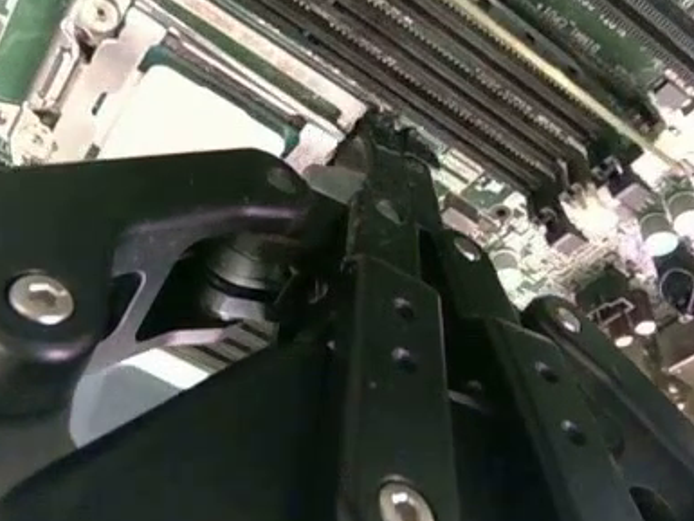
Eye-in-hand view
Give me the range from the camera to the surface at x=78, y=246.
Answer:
~7.8 centimetres
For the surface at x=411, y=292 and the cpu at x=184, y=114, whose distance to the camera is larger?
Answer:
the cpu at x=184, y=114
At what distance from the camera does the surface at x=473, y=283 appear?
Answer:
~11.7 centimetres
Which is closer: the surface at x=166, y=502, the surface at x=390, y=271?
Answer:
the surface at x=166, y=502
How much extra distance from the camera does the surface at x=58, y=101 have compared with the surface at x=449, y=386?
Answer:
~7.6 centimetres
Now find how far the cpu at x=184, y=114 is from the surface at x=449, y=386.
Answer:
~10.5 centimetres
